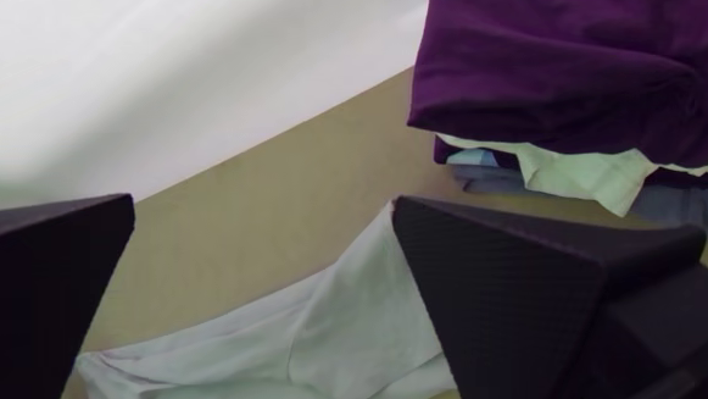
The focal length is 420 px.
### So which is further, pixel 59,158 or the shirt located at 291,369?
pixel 59,158

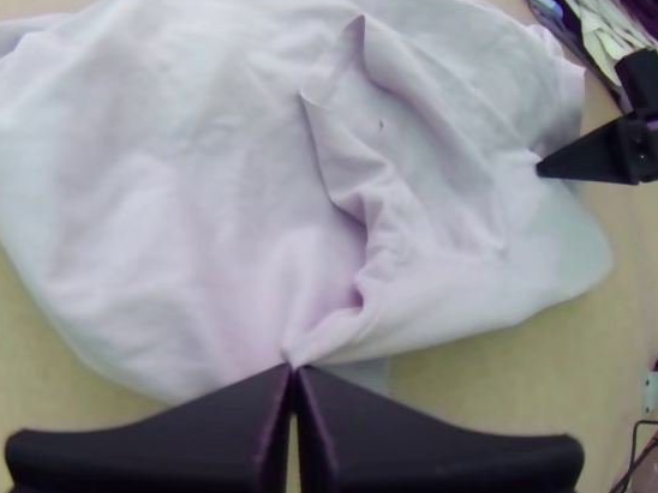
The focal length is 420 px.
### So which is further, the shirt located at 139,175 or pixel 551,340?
pixel 551,340

